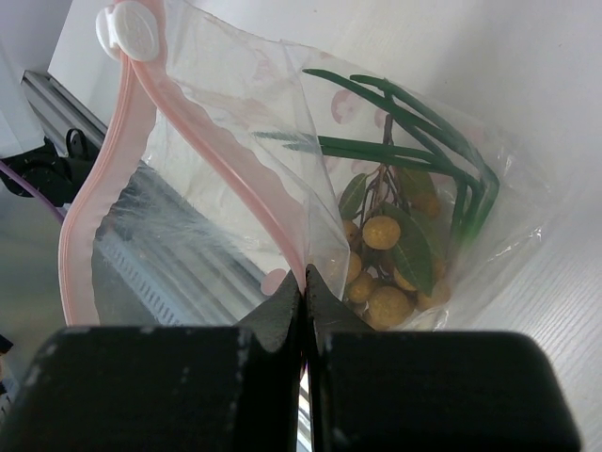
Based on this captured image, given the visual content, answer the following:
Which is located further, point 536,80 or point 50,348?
point 536,80

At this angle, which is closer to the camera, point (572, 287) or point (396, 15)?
point (572, 287)

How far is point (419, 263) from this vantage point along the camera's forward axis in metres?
0.33

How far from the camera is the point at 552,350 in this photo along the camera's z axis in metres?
0.30

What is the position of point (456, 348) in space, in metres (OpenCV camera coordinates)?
(0.017, 0.013, 0.038)

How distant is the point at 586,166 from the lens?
0.29 metres

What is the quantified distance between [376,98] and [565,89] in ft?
0.56

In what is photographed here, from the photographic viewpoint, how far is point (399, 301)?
32.8cm

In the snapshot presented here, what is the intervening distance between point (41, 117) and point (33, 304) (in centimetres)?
33.9

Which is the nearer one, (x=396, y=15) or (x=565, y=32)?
(x=565, y=32)

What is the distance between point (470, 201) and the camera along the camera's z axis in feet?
1.10

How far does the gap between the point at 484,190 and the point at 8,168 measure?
0.52 m

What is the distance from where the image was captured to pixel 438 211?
340 mm

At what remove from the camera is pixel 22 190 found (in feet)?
1.43

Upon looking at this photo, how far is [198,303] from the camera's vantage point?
1.586 ft

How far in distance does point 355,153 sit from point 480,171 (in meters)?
0.12

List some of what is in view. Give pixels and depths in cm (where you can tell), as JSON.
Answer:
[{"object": "tan fruits", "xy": [381, 233], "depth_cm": 33.4}, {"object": "green leaf sprig", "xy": [414, 123], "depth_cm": 36.2}, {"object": "pinkish zipper", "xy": [217, 141]}]

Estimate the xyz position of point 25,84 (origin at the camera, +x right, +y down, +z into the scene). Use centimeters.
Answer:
(-50.2, -26.0, 63.8)
